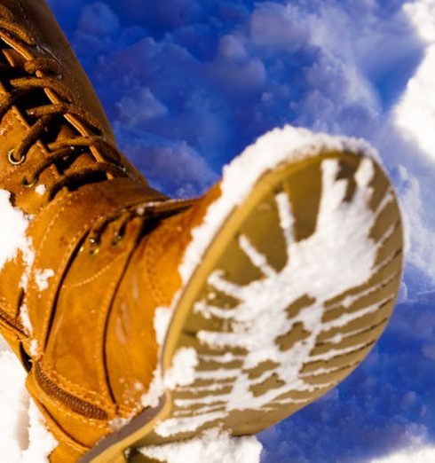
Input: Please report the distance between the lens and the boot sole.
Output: ~43.3 centimetres
